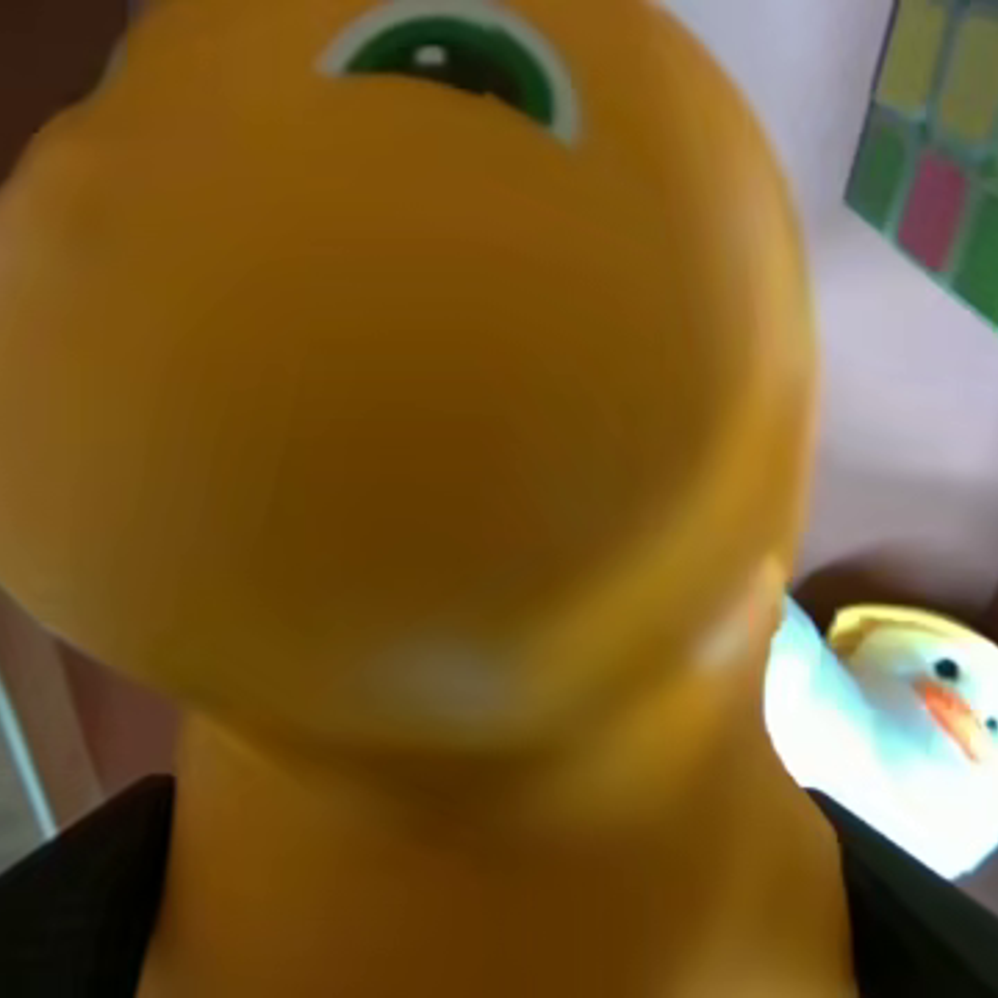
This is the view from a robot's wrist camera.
Relative to where the jaws point in the wrist view, the orange toy is two inches up.
